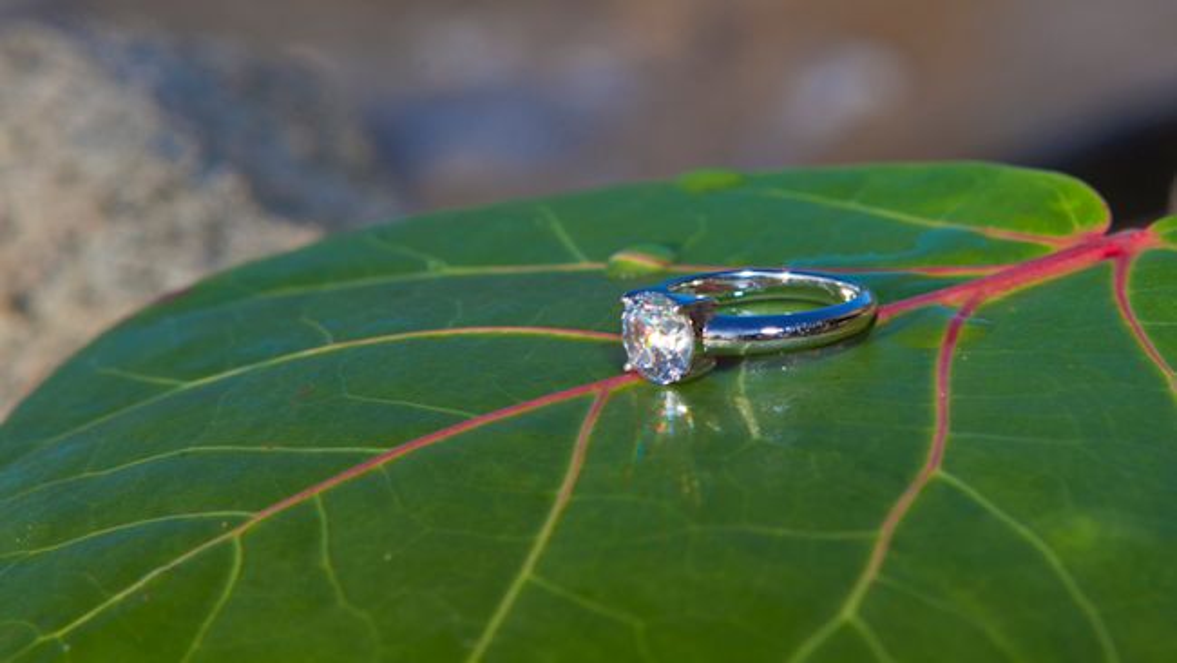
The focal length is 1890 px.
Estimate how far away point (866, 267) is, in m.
0.19
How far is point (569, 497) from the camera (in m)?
0.15
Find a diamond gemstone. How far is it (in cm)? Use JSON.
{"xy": [658, 337], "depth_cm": 16.5}
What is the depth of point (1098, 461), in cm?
14.9
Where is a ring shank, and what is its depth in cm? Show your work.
Location: (777, 326)
Edge pixels: (667, 288), (875, 312)
Size in pixels = sqrt((875 - 667)**2 + (312 - 288)**2) = 209 px
Physical size ~ 1.9 cm
Depth = focal length * physical size / size in pixels = 1890 * 1.9 / 209 = 17.2 cm
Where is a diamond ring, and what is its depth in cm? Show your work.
Location: (708, 334)
Edge pixels: (621, 336), (873, 299)
Size in pixels = sqrt((873 - 621)**2 + (336 - 299)**2) = 255 px
Physical size ~ 2.3 cm
Depth = focal length * physical size / size in pixels = 1890 * 2.3 / 255 = 17.0 cm
